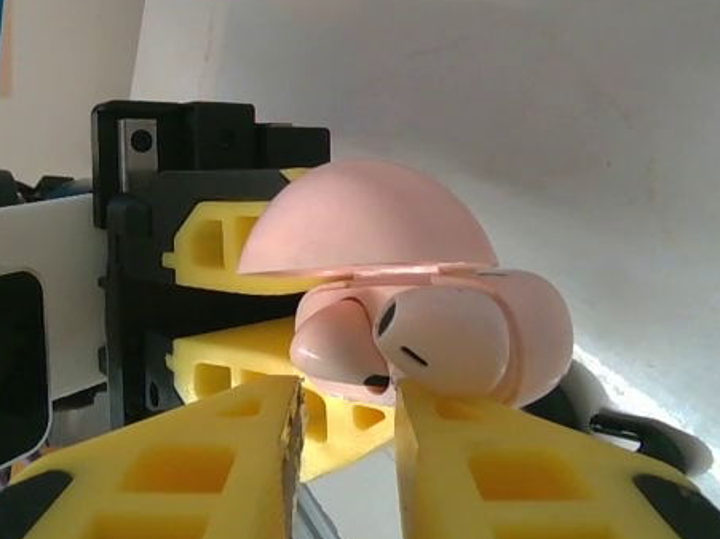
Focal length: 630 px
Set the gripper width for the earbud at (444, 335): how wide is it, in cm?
1.9cm
